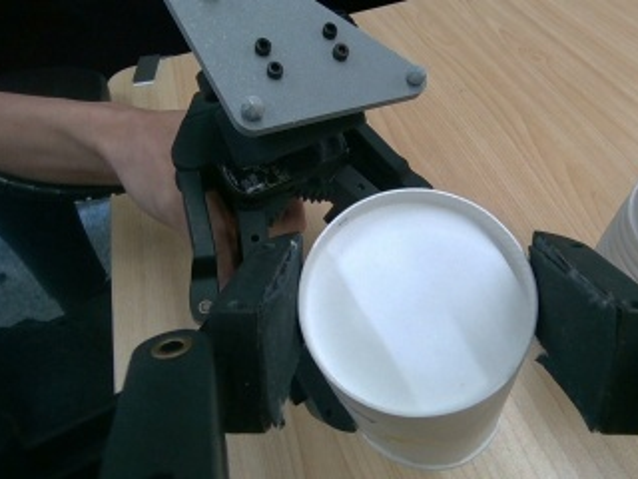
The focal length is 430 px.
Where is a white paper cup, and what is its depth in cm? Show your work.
Position in the image: (417, 292)
Endpoints: (301, 280), (518, 364)
Size in pixels = √((518 - 301)² + (364 - 280)²) = 233 px
Actual size ≈ 4.7 cm
Distance = focal length · actual size / size in pixels = 430 · 4.7 / 233 = 8.7 cm
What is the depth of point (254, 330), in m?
0.068
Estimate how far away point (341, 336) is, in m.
0.086
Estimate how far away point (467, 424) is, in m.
0.087
